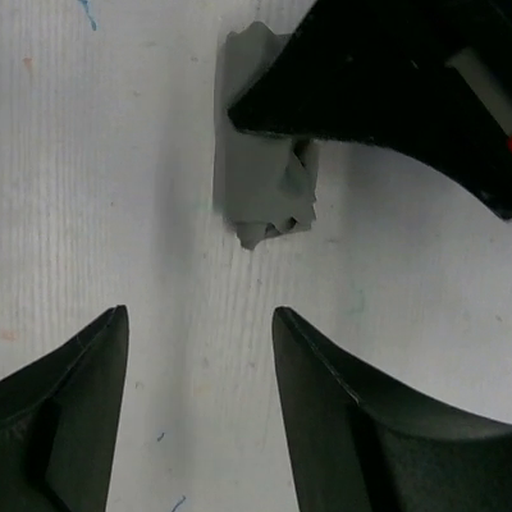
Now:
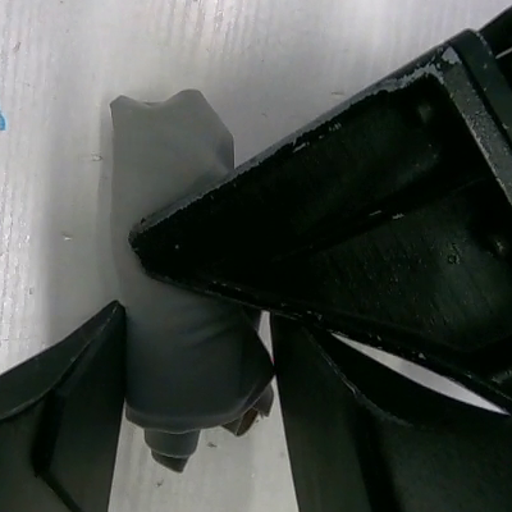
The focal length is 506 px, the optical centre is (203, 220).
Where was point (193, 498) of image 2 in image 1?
[228, 264]
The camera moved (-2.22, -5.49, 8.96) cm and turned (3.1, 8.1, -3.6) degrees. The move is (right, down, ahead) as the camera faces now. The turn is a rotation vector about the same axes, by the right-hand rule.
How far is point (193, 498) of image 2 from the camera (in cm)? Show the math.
Match in image 1: (228, 264)
Lens distortion: small
Without the rotation = (228, 264) rotated by (-3.1, -8.1, 3.6) degrees = (153, 291)
Shift in y = 291 - 498 = -207 px
Pixels from centre = 291 - 220 = 71 px
Depth = (focal length * move down - pixels from centre * move ahead) / shift = (506 * (-5.49) - 71 * 8.96) / (-207) = (-2777.94 - 636.16) / (-207) = -3414.1 / (-207) = 16.5 cm
